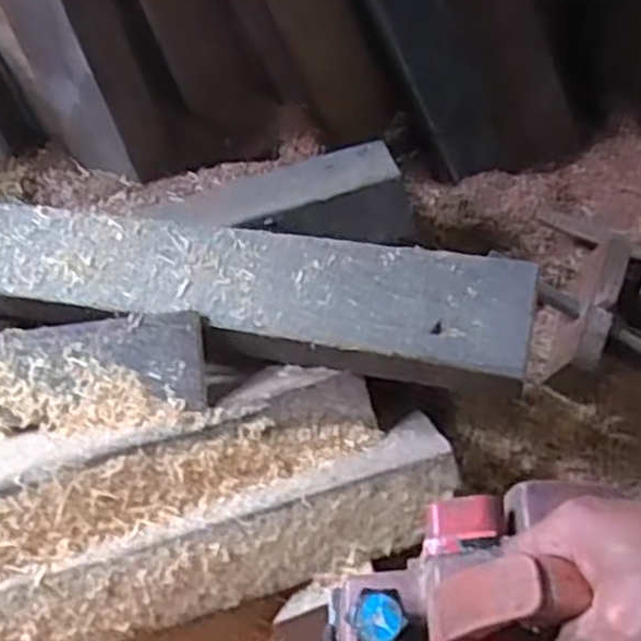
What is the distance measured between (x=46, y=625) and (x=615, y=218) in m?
0.815

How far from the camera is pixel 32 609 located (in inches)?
28.49

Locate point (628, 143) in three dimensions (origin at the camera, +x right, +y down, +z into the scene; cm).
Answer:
(43.7, -25.3, 117.7)

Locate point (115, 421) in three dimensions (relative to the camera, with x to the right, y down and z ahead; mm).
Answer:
(-192, 93, 778)

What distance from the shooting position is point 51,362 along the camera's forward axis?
0.804 m

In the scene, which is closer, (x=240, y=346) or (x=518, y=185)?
(x=240, y=346)

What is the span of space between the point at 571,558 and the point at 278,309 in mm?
361

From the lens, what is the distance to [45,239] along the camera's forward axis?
0.864m

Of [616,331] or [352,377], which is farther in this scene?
[616,331]

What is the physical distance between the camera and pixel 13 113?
44.96 inches

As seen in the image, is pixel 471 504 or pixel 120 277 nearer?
pixel 471 504

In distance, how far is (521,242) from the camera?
3.441 ft

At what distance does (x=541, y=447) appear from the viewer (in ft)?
2.910

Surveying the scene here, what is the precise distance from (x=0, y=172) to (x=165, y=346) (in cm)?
46.8

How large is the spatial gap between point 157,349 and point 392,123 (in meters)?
0.556

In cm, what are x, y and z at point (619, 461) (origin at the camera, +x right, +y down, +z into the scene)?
(31.1, 14.4, 90.2)

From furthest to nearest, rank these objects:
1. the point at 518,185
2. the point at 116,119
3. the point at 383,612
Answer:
the point at 518,185 > the point at 116,119 > the point at 383,612

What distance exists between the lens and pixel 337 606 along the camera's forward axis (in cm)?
63.4

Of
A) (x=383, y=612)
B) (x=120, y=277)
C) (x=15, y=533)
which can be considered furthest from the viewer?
(x=120, y=277)

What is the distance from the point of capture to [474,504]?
58.1 centimetres

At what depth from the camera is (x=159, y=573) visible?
28.90 inches

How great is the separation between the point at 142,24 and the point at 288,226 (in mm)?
357

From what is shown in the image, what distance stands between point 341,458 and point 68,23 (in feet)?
1.930
